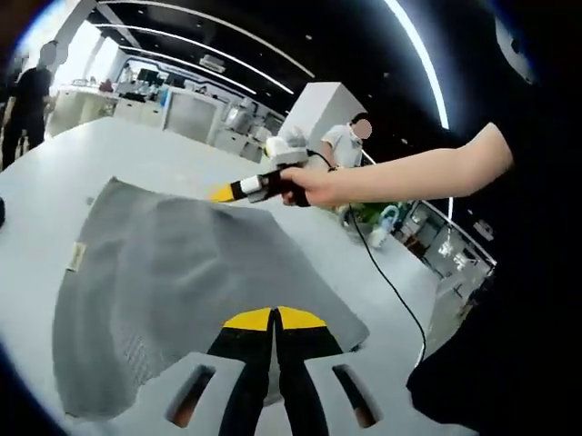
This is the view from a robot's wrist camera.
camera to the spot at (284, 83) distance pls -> The spot at (284, 83) sits 4.156m from the camera.
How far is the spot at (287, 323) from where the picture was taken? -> From the viewpoint of this photo, the spot at (287, 323) is 0.087m away.
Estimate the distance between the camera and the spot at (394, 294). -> The camera is separated from the spot at (394, 294) by 0.450m.
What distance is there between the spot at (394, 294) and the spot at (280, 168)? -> The actual distance between the spot at (394, 294) and the spot at (280, 168) is close to 0.459m.
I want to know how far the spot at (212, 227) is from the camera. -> The depth of the spot at (212, 227) is 0.310m.
